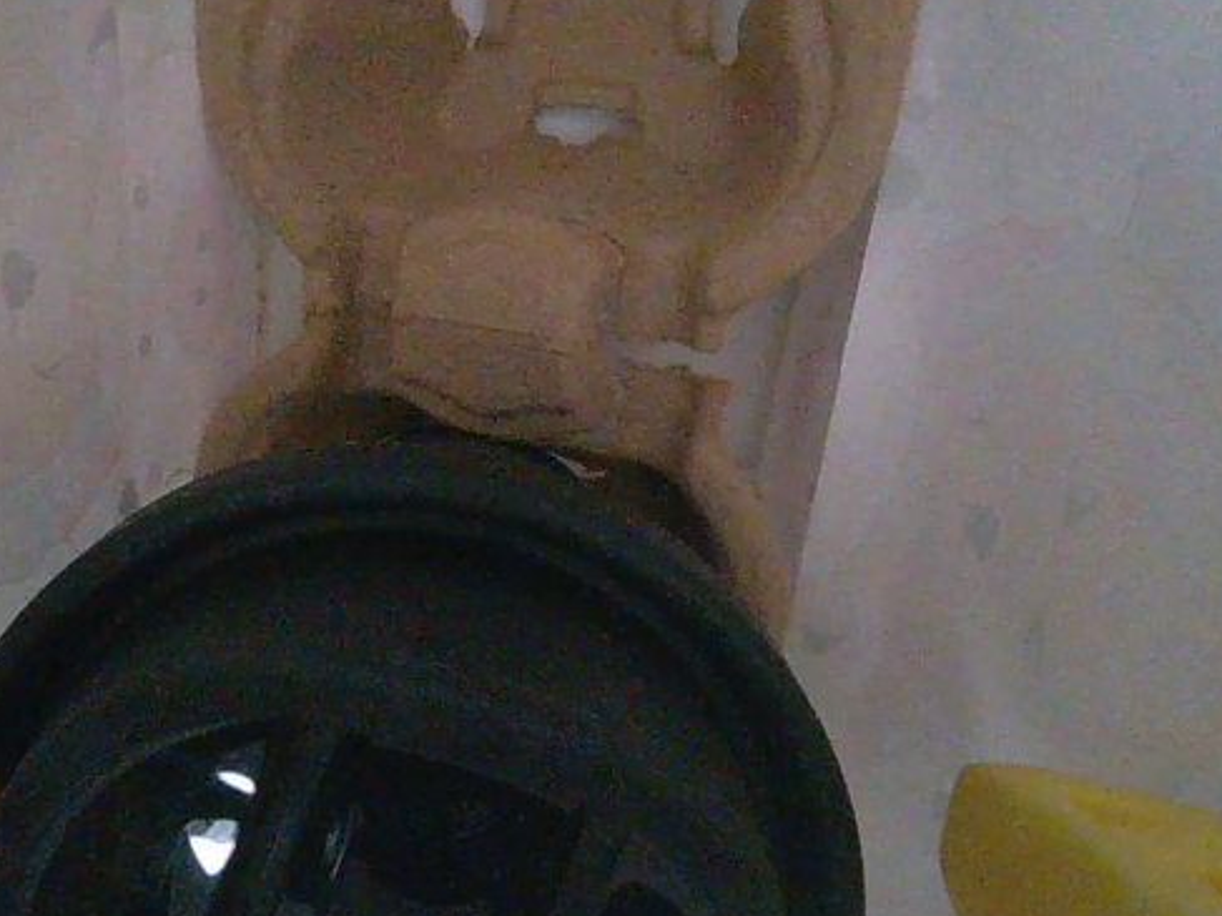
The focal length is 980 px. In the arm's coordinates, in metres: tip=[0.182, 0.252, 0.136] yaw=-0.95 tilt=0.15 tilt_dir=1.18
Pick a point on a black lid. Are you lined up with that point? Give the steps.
Black lid: pixel (415, 774)
Going straight down, the gripper lands at: (481, 818)
Error right in the image ≈ -0.006 m
Error up in the image ≈ 0.009 m
Image right, in the arm's axes = (cos(yaw), sin(yaw)) = (cos(-0.95), sin(-0.95)) = (0.582, -0.813)
Image up, in the arm's axes = (-sin(yaw), cos(yaw)) = (0.813, 0.582)
Move = error right · image right + error up · image up = -0.006 · (0.582, -0.813) + 0.009 · (0.813, 0.582) = (0.004, 0.010) m
New position = tip + move = (0.182, 0.252) + (0.004, 0.010) = (0.186, 0.262) m
Length of the move = √(0.004² + 0.010²) = 0.011 m
Lined up (within 0.02 m)? 0.011 < 0.02, so yes
